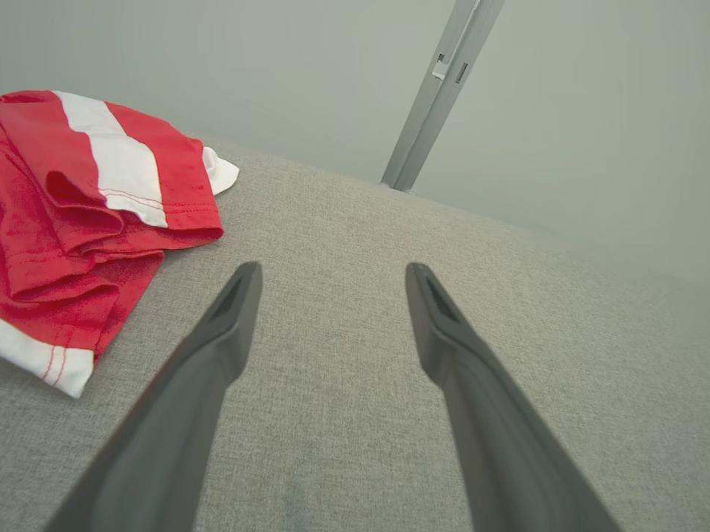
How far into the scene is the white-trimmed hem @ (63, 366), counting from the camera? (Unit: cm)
around 14.8 centimetres
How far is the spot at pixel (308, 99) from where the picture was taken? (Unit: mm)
around 659 millimetres
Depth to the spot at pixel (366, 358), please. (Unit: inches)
around 9.2 inches
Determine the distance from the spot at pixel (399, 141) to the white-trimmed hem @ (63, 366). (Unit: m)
around 0.682 metres
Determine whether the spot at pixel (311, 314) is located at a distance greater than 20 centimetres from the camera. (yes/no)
yes
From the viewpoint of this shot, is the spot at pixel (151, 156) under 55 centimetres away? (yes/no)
yes
